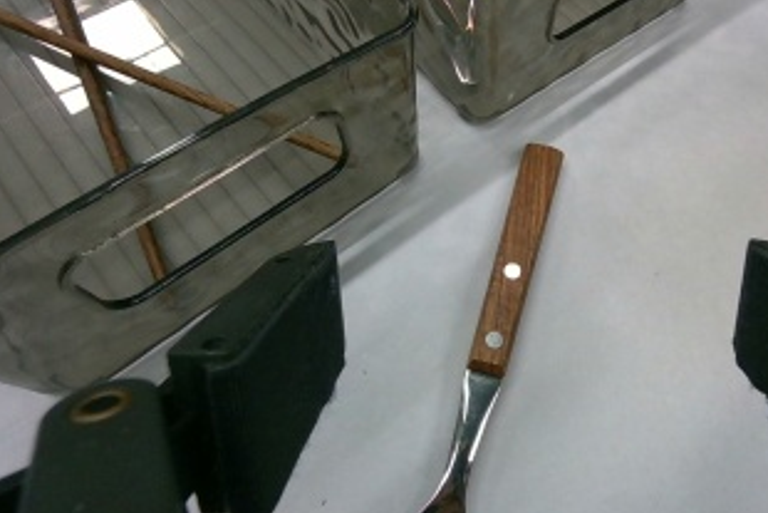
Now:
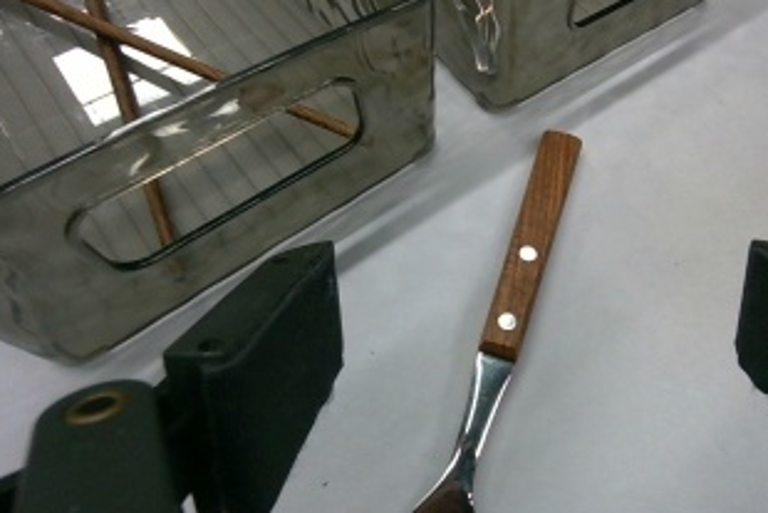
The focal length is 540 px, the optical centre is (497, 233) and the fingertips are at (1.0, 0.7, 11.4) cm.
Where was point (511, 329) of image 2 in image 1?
[497, 346]
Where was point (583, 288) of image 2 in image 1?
[568, 301]
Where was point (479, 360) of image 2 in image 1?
[467, 378]
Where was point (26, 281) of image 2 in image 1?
[25, 327]
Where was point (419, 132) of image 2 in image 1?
[404, 149]
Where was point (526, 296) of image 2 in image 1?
[512, 313]
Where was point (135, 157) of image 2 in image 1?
[129, 202]
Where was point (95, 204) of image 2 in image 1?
[89, 250]
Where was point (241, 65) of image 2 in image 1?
[224, 88]
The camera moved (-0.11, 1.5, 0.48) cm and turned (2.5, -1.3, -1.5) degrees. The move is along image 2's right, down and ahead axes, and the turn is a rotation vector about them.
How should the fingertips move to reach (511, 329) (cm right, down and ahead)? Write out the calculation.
In image 1: (497, 346)
Lens distortion: small
Corrected for the turn = (497, 346) rotated by (-2.5, 1.3, 1.5) degrees = (506, 371)
Shift in y = 371 - 329 = 42 px
Pixels from centre = 371 - 233 = 138 px
Depth = (focal length * move down - pixels from centre * move ahead) / shift = (540 * 1.5 - 138 * 0.48) / 42 = (810 - 66.24) / 42 = 743.76 / 42 = 17.7 cm
Right of the camera = (x - centre x) * depth / focal length = (511 - 497) * 17.7 / 540 = 0.5 cm
Down from the camera = (y - centre y) * depth / focal length = (329 - 233) * 17.7 / 540 = 3.1 cm
From the fingertips = (right, down, depth) - fingertips = (0.5, 3.1, 17.7) - (1.0, 0.7, 11.4) = (-0.5, 2.4, 6.3) cm
Would closing now pinch that exact spot? no
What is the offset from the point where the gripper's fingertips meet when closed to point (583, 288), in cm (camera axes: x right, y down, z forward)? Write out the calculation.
In image 1: (568, 301)
Lens distortion: small
Corrected for the turn = (568, 301) rotated by (-2.5, 1.3, 1.5) degrees = (579, 327)
Shift in y = 327 - 288 = 39 px
Pixels from centre = 327 - 233 = 94 px
Depth = (focal length * move down - pixels from centre * move ahead) / shift = (540 * 1.5 - 94 * 0.48) / 39 = (810 - 45.12) / 39 = 764.88 / 39 = 19.6 cm
Right of the camera = (x - centre x) * depth / focal length = (583 - 497) * 19.6 / 540 = 3.1 cm
Down from the camera = (y - centre y) * depth / focal length = (288 - 233) * 19.6 / 540 = 2.0 cm
From the fingertips = (right, down, depth) - fingertips = (3.1, 2.0, 19.6) - (1.0, 0.7, 11.4) = (2.1, 1.3, 8.2) cm
Would closing now pinch that exact spot? no
